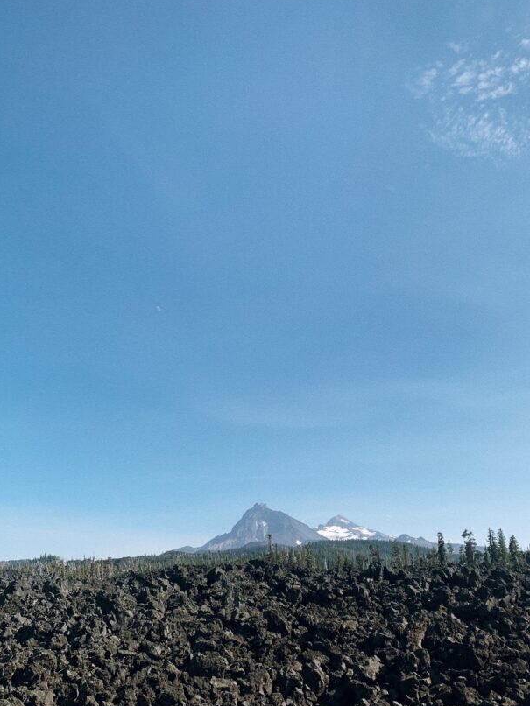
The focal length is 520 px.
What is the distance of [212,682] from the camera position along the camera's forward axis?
133 feet

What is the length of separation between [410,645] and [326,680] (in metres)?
10.2

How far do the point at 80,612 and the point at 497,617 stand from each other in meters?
49.8

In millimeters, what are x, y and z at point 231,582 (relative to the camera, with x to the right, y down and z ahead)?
(-4854, 34330, 75517)

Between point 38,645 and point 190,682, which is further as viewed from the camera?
point 38,645

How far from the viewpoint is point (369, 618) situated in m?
56.5

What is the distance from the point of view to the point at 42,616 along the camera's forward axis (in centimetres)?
6325

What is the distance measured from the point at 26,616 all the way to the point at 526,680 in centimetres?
5634

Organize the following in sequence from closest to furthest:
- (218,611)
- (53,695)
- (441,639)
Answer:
1. (53,695)
2. (441,639)
3. (218,611)

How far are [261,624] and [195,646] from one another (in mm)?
8595

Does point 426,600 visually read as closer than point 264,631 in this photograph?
No

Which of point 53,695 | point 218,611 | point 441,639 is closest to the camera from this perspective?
point 53,695

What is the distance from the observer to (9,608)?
222ft

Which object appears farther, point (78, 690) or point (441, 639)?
point (441, 639)

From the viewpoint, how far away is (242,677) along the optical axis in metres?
42.3

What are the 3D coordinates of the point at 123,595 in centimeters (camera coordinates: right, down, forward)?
(-1932, 3375, 7059)

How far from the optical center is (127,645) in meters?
49.8

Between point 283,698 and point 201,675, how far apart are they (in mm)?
8145

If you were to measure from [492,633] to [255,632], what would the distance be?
23.6m

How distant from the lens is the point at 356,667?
138ft

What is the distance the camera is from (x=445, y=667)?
4218 cm

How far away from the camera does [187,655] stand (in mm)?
46216

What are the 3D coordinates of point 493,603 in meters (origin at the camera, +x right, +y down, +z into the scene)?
(26.42, 29.23, 58.14)
